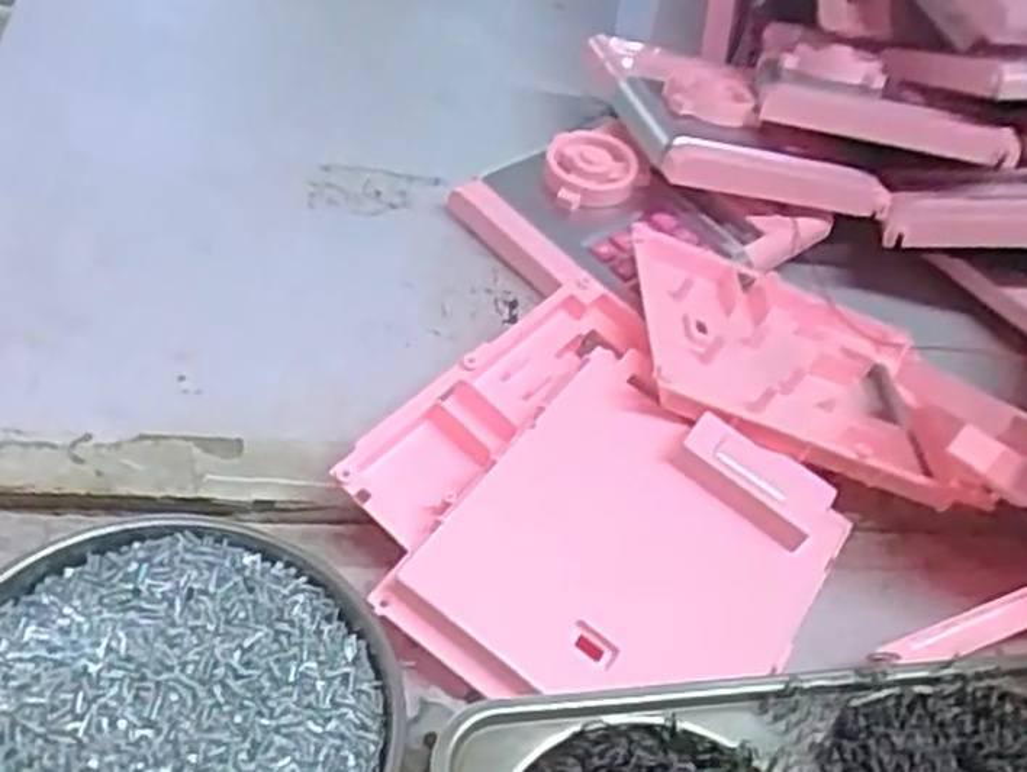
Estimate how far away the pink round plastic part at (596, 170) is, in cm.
54.9
